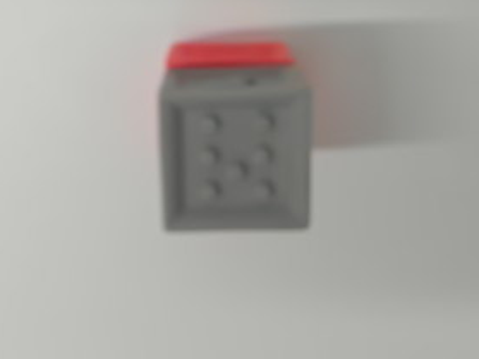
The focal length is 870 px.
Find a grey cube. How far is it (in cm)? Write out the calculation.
Pixel: (234, 124)
Edges: (234, 69), (239, 228)
Span in pixels = sqrt((239 - 234)**2 + (228 - 69)**2) = 159 px
Real span ~ 6.3 cm
Distance = focal length * real span / span in pixels = 870 * 6.3 / 159 = 34.5 cm
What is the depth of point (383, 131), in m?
0.417
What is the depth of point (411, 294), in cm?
43.6
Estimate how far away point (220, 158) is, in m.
0.319
